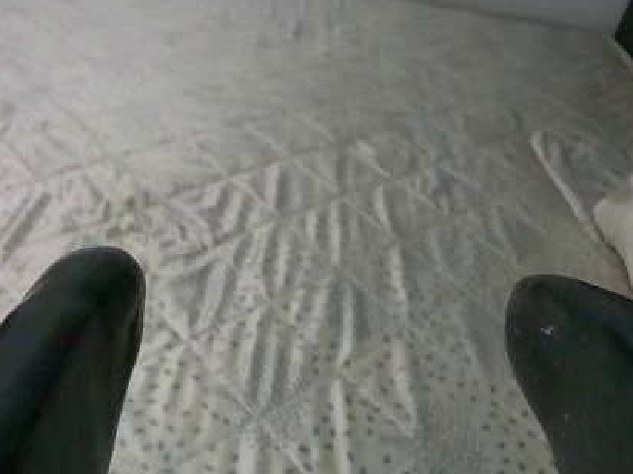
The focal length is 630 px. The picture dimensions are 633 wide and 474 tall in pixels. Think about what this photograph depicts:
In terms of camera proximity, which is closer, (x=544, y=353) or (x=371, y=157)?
(x=544, y=353)

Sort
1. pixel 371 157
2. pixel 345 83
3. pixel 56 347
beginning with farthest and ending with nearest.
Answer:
pixel 345 83 > pixel 371 157 > pixel 56 347

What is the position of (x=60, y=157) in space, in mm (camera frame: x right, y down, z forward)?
(-308, -96, 747)

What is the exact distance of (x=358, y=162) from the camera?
34.17 inches

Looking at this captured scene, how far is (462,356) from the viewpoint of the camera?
2.066 ft

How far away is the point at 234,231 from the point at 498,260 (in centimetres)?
31.7

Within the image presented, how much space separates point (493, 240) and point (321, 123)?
0.305 metres

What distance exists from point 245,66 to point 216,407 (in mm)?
649

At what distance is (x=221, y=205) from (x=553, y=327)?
66.4 centimetres

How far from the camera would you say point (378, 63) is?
3.709 ft

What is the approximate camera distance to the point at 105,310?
8.3 centimetres

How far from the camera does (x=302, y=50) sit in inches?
43.90

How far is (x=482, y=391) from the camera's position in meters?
0.600

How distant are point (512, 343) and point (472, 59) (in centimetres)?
121.6

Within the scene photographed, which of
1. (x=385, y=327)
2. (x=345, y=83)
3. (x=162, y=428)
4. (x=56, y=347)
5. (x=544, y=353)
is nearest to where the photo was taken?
(x=56, y=347)

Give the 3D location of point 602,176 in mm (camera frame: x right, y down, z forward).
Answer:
(438, -93, 979)

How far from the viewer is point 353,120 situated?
0.953 m

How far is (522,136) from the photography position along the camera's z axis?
1026 millimetres

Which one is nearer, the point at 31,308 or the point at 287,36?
the point at 31,308

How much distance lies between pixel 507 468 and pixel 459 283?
0.229 m

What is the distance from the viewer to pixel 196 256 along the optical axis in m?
0.663

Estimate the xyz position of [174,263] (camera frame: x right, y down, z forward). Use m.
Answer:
(-0.147, 0.028, 0.648)

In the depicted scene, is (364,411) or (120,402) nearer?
(120,402)
